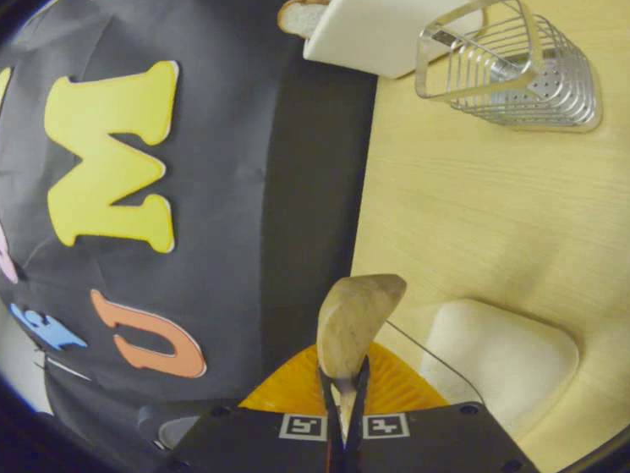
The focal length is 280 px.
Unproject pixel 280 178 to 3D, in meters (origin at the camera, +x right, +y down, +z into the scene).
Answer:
(-0.057, -0.107, 0.445)

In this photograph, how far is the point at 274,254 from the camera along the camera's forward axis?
504 millimetres

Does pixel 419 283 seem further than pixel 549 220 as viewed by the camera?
Yes

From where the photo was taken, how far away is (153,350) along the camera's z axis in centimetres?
55.7

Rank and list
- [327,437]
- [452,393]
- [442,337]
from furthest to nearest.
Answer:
[442,337] > [452,393] > [327,437]

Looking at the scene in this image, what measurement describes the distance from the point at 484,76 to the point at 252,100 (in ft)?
1.062

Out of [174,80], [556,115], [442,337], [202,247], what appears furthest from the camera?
[202,247]

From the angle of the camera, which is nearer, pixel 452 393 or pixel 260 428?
pixel 260 428

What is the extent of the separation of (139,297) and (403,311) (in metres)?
0.518

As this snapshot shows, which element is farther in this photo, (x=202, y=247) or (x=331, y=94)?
(x=202, y=247)

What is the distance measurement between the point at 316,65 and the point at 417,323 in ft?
1.551

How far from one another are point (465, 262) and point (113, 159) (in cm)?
54.2

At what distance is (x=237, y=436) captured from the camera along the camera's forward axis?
0.189ft

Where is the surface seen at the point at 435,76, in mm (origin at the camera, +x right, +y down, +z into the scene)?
(166, -263, 311)

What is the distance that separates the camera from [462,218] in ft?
0.954

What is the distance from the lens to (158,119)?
34.6cm

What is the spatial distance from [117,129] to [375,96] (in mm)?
470

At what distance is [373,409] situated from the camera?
0.253 feet

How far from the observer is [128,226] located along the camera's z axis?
0.418m

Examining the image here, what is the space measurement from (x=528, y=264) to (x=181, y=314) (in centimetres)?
60.1

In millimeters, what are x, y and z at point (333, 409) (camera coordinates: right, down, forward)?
(5, 68, 78)

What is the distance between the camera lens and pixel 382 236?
457 millimetres

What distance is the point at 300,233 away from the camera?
1.653ft
